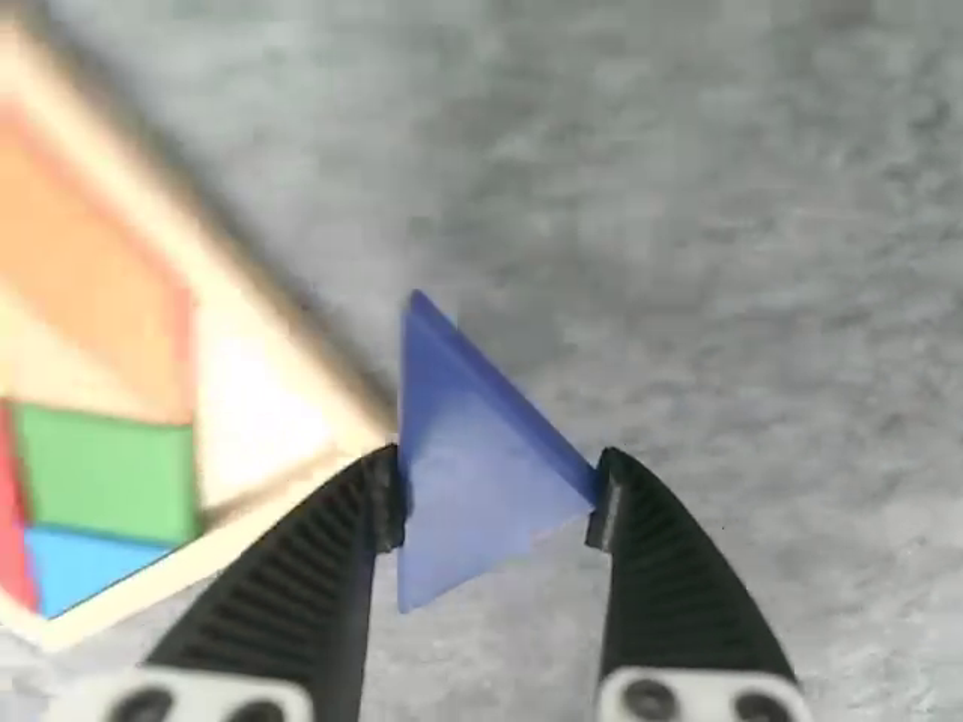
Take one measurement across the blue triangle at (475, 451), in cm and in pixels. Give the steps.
Actual size ≈ 3.1 cm
Endpoints: (398, 451), (578, 452)
Size in pixels = sqrt((578 - 398)^2 + (452 - 451)^2) = 180 px
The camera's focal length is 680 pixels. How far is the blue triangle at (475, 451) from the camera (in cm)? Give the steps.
Depth = focal length * actual size / size in pixels = 680 * 3.1 / 180 = 11.7 cm
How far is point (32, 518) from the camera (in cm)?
15.6
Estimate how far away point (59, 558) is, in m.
0.162
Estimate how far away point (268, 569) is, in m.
0.093
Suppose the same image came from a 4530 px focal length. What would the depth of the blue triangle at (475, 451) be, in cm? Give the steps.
Depth = focal length * actual size / size in pixels = 4530 * 3.1 / 180 = 78.0 cm
